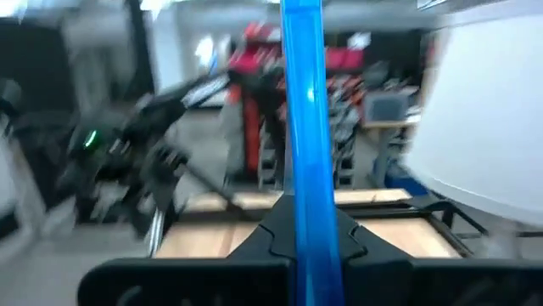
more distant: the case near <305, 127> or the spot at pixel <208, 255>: spot at pixel <208, 255>
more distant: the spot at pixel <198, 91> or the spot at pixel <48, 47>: spot at pixel <48, 47>
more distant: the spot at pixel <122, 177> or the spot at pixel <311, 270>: spot at pixel <122, 177>
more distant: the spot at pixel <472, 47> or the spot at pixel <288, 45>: spot at pixel <472, 47>
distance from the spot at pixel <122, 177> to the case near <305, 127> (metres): 0.449
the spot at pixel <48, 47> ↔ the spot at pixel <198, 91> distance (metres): 2.262
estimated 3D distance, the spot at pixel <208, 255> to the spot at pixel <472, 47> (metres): 0.627
